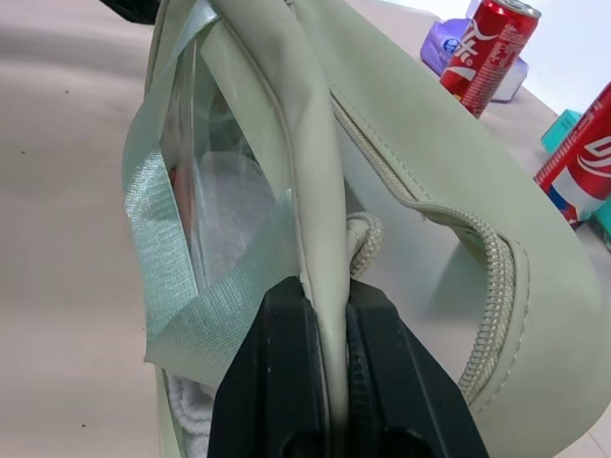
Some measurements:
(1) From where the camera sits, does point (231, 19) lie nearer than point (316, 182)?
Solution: no
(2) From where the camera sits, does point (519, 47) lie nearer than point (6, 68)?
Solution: no
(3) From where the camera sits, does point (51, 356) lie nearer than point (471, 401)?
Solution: no
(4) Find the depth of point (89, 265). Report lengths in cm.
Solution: 24.9
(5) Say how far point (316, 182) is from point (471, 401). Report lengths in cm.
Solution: 4.9
